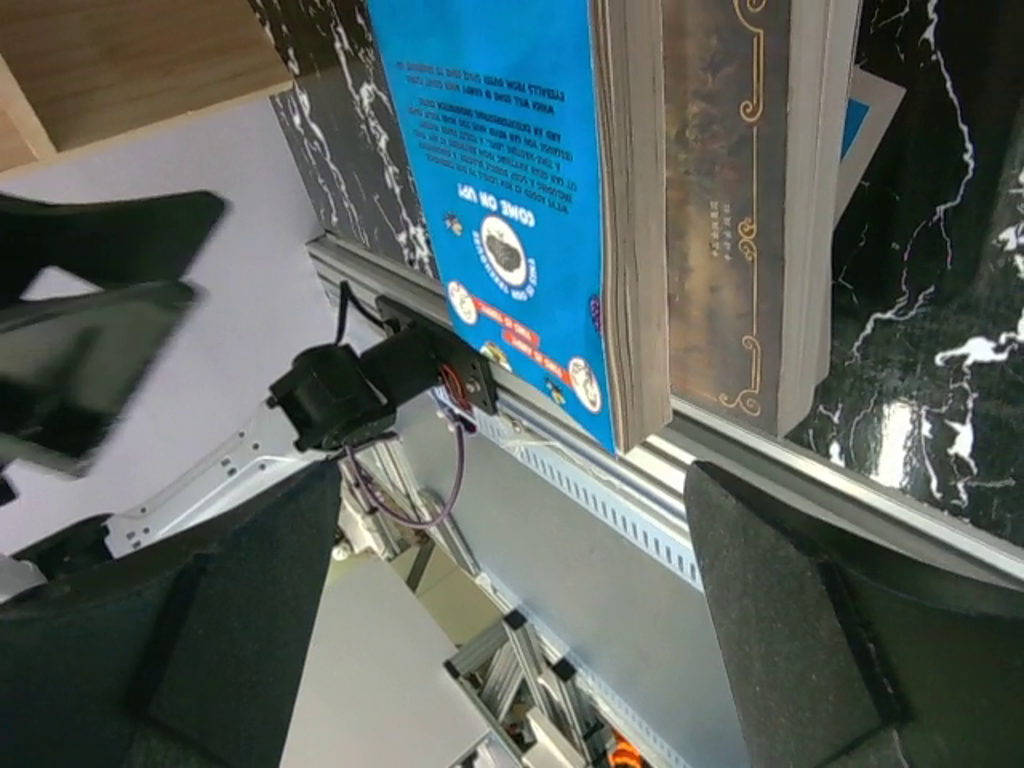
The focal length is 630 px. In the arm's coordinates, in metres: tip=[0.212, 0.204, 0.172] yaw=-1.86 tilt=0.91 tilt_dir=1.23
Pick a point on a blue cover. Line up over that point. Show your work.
Blue cover: at (488, 76)
Going straight down, the gripper lands at: (761, 309)
Error right in the image ≈ -0.098 m
Error up in the image ≈ 0.046 m
Image right, in the arm's axes = (cos(yaw), sin(yaw)) = (cos(-1.86), sin(-1.86)) = (-0.285, -0.958)
Image up, in the arm's axes = (-sin(yaw), cos(yaw)) = (0.958, -0.285)
Move = error right × image right + error up × image up = -0.098 × (-0.285, -0.958) + 0.046 × (0.958, -0.285) = (0.072, 0.081) m
Goal = tip + move = (0.212, 0.204) + (0.072, 0.081) = (0.284, 0.285) m
Length of the move = √(0.072² + 0.081²) = 0.108 m
Lined up to begin with (within 0.02 m)? 0.108 ≥ 0.02, so no
